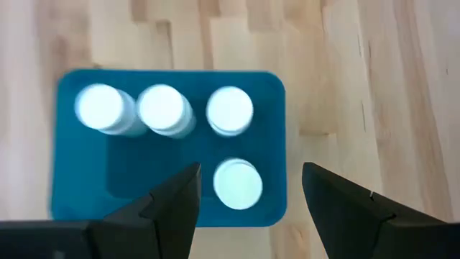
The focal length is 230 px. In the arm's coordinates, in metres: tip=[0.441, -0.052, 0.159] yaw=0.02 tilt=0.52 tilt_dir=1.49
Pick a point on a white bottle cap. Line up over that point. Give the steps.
White bottle cap: pixel (237, 183)
Going straight down, the gripper lands at: (240, 172)
Gap right in the image: about -0.002 m
Gap up in the image: about -0.009 m
Image right, in the arm's axes = (cos(yaw), sin(yaw)) = (cos(0.02), sin(0.02)) = (1.000, 0.020)
Image up, in the arm's axes = (-sin(yaw), cos(yaw)) = (-0.020, 1.000)
Move = gap right * image right + gap up * image up = -0.002 * (1.000, 0.020) + (-0.009) * (-0.020, 1.000) = (-0.002, -0.009) m
Goal = tip + move = (0.441, -0.052) + (-0.002, -0.009) = (0.439, -0.061) m
Distance to move = sqrt((-0.002)^2 + (-0.009)^2) = 0.009 m
Lined up before the move (within 0.02 m)? 0.009 < 0.02, so yes
